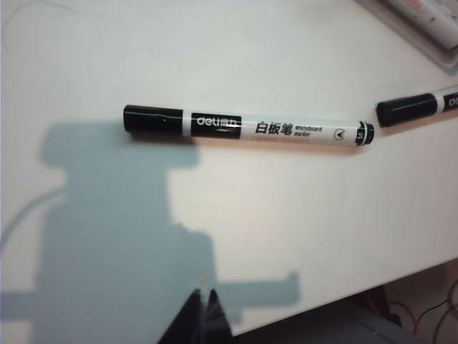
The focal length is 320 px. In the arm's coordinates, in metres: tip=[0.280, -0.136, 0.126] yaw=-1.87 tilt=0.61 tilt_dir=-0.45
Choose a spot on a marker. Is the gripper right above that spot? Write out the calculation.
Marker: pixel (140, 118)
Spot straight below the gripper: (201, 252)
Error right in the image ≈ -0.035 m
Error up in the image ≈ 0.073 m
Image right, in the arm's axes = (cos(yaw), sin(yaw)) = (cos(-1.87), sin(-1.87)) = (-0.295, -0.956)
Image up, in the arm's axes = (-sin(yaw), cos(yaw)) = (0.956, -0.295)
Move = error right × image right + error up × image up = -0.035 × (-0.295, -0.956) + 0.073 × (0.956, -0.295) = (0.080, 0.012) m
Goal = tip + move = (0.280, -0.136) + (0.080, 0.012) = (0.360, -0.124) m
Distance to move = √(0.080² + 0.012²) = 0.081 m
Lined up (within 0.02 m)? 0.081 ≥ 0.02, so no
